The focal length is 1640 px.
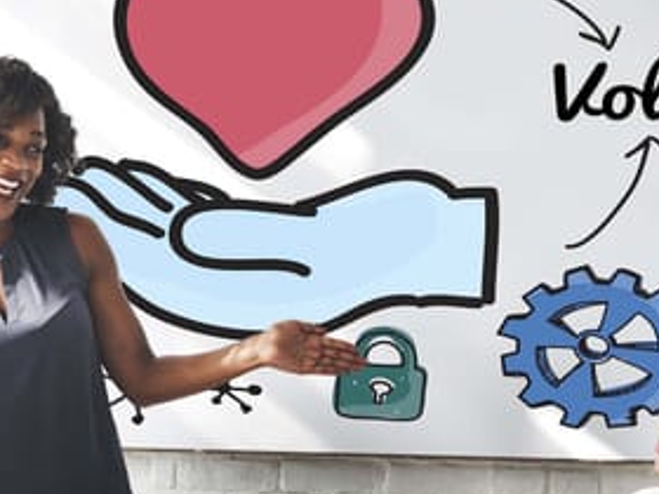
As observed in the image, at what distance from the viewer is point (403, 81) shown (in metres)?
3.40

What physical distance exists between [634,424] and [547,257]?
0.38m

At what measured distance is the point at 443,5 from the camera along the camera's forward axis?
3.39 meters

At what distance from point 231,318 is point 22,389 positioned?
1.50 feet

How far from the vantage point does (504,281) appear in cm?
336

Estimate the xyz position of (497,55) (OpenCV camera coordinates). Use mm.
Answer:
(346, -395, 3378)

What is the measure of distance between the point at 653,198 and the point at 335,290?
67cm

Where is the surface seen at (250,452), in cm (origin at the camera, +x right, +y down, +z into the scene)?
(-16, 43, 344)

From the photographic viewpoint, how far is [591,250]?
3.34 meters

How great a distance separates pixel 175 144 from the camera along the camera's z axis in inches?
136

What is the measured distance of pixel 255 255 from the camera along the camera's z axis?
135 inches

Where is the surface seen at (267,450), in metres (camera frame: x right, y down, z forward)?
(-0.13, 0.42, 3.42)

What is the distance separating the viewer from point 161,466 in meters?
3.47

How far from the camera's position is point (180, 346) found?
344 cm

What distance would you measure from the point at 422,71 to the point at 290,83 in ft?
0.91

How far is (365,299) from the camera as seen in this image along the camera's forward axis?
3.40 metres

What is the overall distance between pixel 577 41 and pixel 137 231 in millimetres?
997

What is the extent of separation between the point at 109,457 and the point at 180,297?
0.36 m
